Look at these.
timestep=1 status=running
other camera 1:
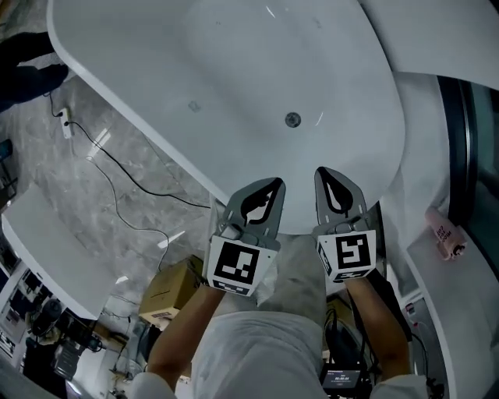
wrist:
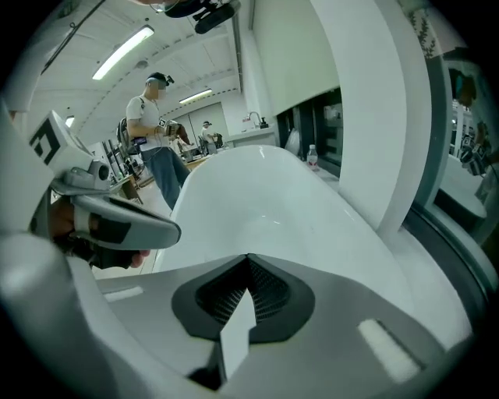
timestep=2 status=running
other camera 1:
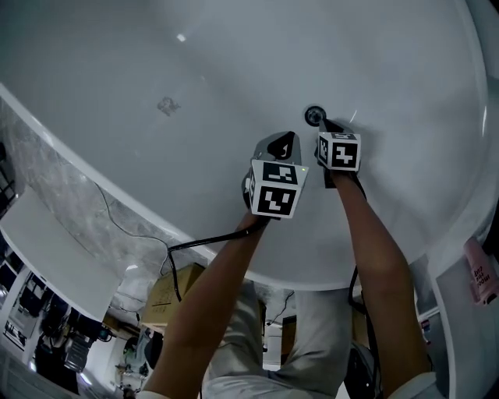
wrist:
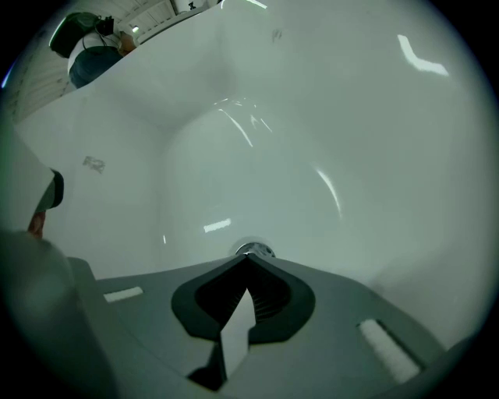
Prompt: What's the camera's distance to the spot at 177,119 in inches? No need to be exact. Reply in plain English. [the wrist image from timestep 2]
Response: The depth of the spot at 177,119 is 18 inches.

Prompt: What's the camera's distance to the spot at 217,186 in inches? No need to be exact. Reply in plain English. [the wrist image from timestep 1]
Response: The range from the camera to the spot at 217,186 is 34 inches.

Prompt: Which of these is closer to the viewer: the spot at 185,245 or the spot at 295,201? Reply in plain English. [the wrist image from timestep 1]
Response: From the camera's viewpoint, the closer of the spot at 185,245 and the spot at 295,201 is the spot at 185,245.

